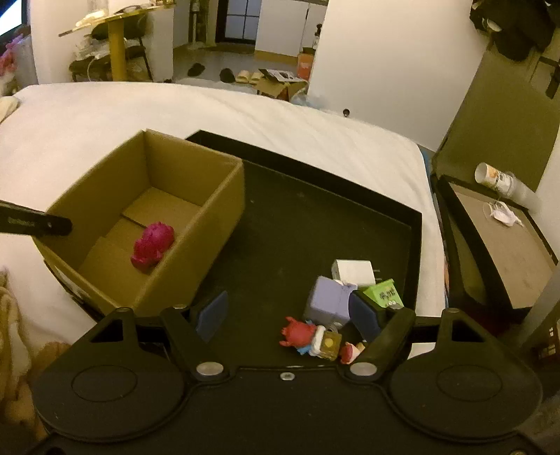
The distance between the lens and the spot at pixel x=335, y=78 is 134.4 centimetres.
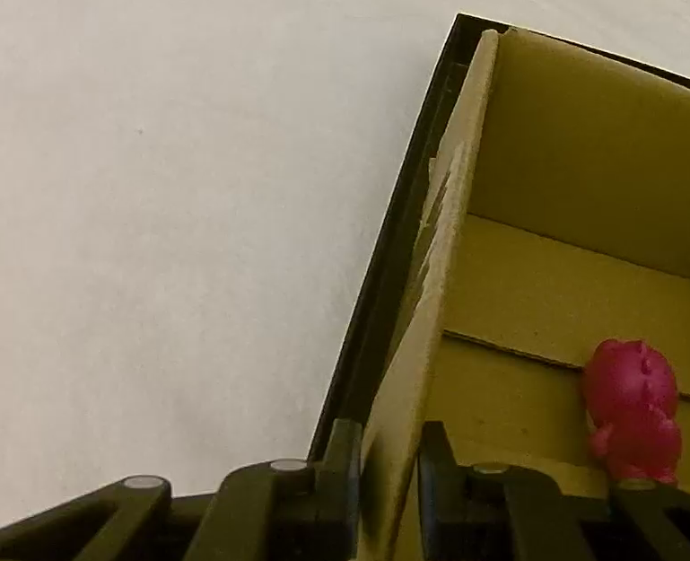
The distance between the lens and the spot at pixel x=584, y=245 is 28.8 centimetres.
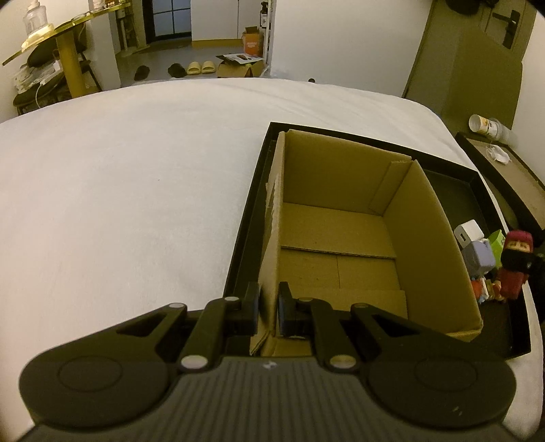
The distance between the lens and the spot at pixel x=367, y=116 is 47.8 centimetres.
